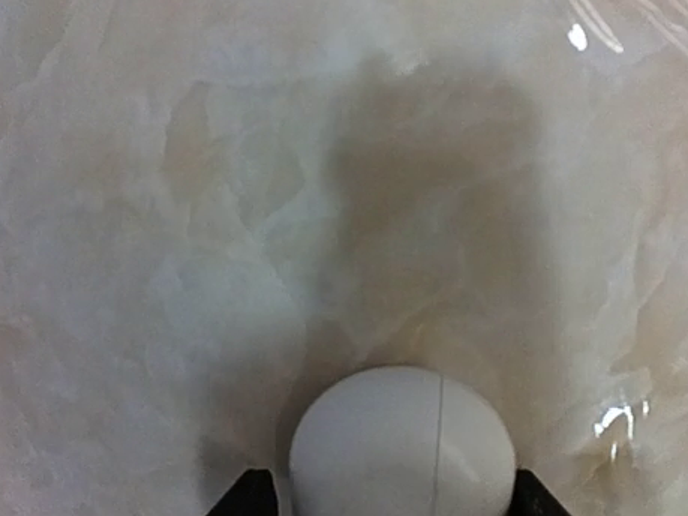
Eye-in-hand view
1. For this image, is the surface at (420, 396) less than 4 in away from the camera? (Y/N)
Y
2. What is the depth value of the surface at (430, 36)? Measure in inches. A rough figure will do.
3 in
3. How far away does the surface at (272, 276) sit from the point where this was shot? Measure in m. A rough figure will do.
0.10 m
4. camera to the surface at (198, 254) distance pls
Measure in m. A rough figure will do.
0.10 m
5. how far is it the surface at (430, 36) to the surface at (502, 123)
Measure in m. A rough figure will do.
0.02 m
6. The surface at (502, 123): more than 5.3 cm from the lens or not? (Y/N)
Y
